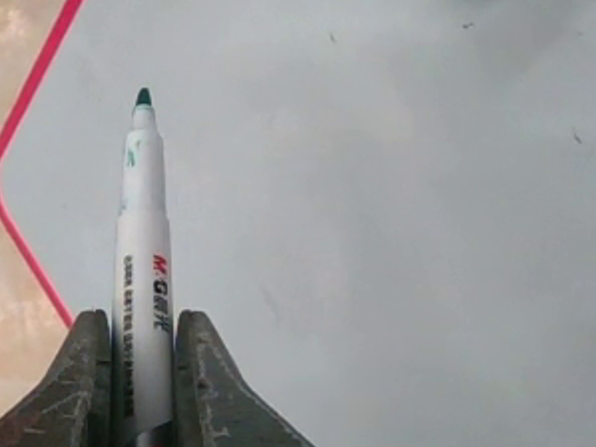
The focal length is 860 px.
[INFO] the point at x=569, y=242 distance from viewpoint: 21 cm
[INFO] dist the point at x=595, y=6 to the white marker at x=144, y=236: 11 cm
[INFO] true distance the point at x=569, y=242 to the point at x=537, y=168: 2 cm
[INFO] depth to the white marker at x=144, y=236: 15 cm
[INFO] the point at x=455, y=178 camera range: 23 cm
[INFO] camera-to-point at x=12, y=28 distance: 43 cm
